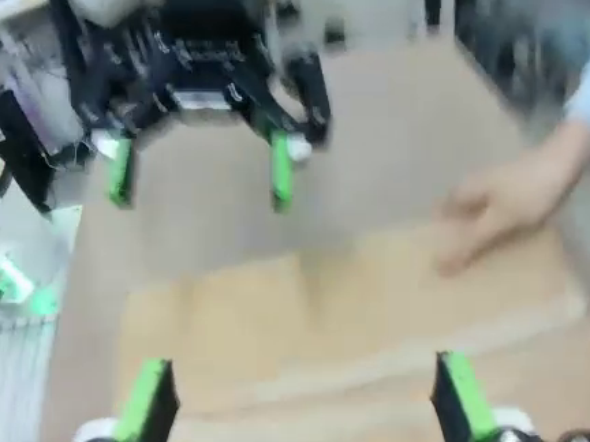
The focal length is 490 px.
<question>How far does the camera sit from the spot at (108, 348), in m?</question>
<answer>About 0.471 meters</answer>
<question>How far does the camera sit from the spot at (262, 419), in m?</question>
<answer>About 0.297 meters</answer>
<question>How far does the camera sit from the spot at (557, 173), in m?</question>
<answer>About 0.342 meters</answer>
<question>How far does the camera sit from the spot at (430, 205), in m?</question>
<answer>About 0.531 meters</answer>
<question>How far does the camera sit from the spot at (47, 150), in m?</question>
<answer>About 2.114 meters</answer>
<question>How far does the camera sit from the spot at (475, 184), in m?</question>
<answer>About 0.370 meters</answer>
